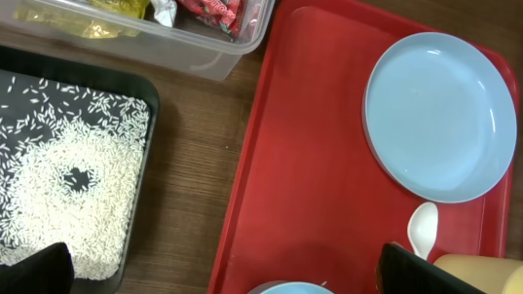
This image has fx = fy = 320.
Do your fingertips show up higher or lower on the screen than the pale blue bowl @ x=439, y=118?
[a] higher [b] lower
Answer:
b
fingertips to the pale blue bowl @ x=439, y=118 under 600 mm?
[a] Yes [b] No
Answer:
a
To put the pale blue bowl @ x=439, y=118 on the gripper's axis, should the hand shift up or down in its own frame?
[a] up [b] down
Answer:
b
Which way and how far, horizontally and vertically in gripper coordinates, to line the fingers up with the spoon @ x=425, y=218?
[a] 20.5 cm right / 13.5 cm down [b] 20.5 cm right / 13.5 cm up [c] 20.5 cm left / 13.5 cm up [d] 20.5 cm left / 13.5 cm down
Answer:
a
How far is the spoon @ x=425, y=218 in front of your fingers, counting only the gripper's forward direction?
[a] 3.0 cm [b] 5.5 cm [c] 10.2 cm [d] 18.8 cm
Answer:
d
